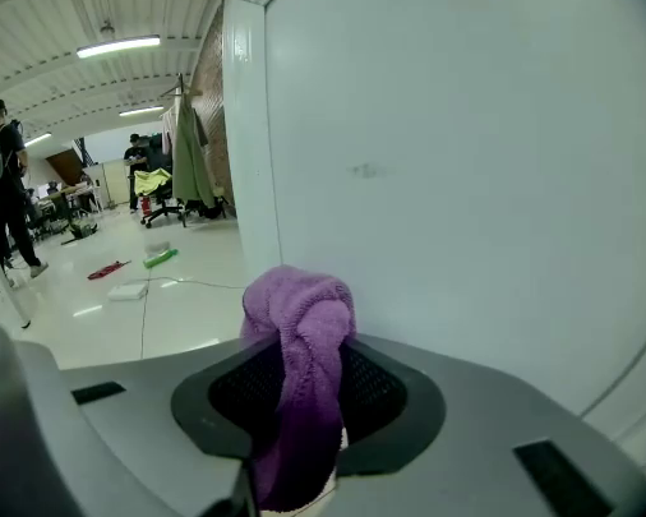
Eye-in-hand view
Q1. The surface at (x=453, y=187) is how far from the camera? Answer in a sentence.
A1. The surface at (x=453, y=187) is at a depth of 4.8 centimeters.

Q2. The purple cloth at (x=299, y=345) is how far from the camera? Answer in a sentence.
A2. The purple cloth at (x=299, y=345) is at a depth of 8.9 centimeters.

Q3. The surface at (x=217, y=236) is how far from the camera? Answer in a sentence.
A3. The surface at (x=217, y=236) is at a depth of 138.1 centimeters.

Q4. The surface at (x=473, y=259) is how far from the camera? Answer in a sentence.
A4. The surface at (x=473, y=259) is at a depth of 5.0 centimeters.

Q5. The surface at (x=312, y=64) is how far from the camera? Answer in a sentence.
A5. The surface at (x=312, y=64) is at a depth of 6.4 centimeters.

